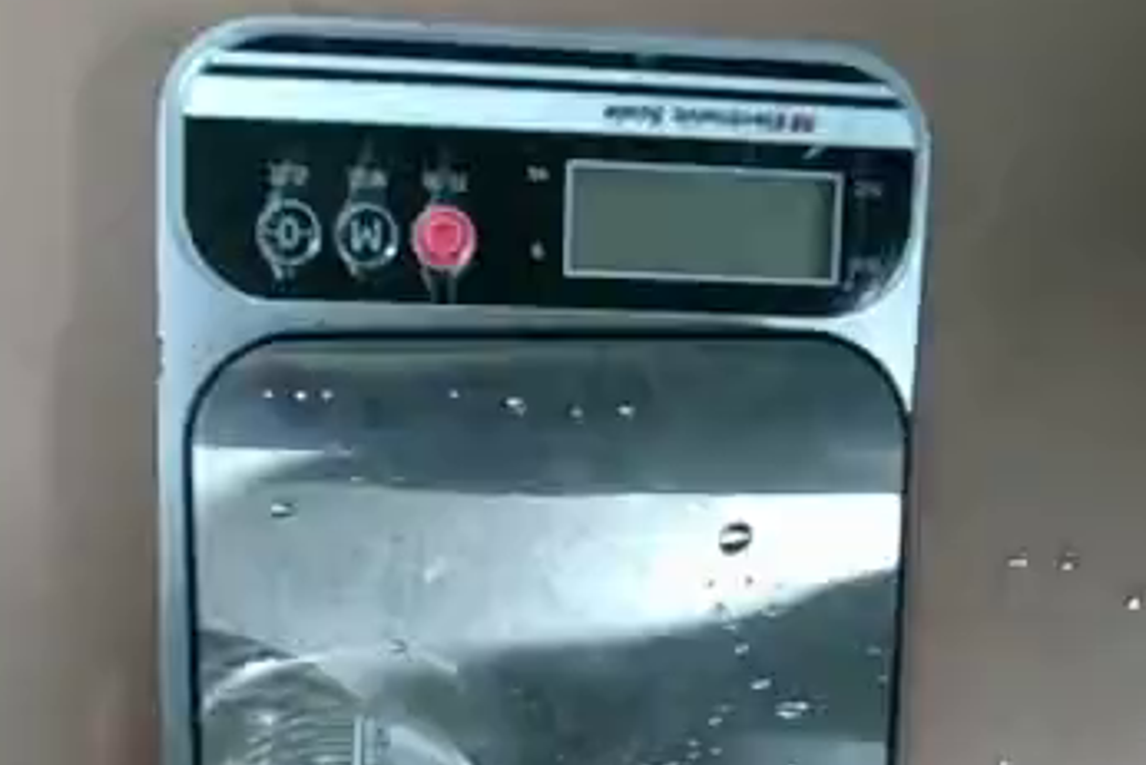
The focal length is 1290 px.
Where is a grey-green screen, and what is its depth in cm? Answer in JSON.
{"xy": [703, 220], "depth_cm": 24.4}
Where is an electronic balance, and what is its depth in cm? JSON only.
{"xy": [740, 657], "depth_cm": 24.4}
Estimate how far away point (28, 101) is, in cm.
25.0
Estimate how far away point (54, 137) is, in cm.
25.1
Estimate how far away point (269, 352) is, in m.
0.24
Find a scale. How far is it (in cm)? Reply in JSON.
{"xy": [538, 561], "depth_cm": 24.0}
